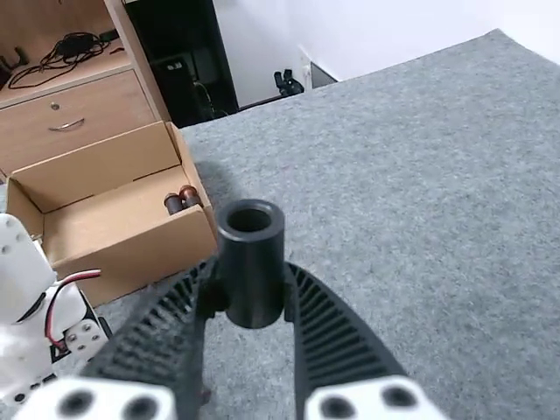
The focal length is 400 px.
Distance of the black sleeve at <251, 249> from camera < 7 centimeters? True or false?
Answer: False
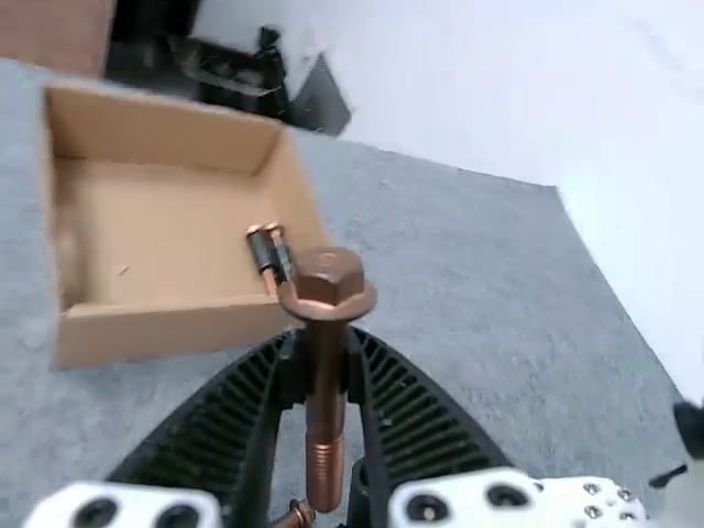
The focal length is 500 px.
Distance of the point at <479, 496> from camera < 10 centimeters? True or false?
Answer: True
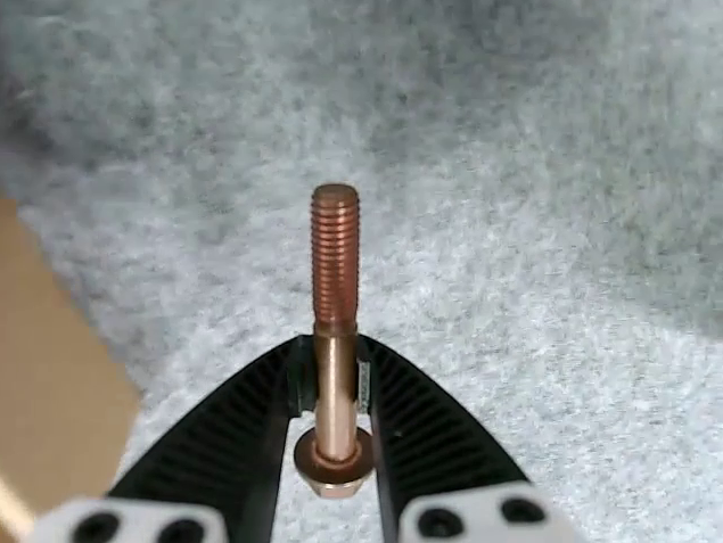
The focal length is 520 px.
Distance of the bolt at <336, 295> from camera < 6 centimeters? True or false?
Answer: False
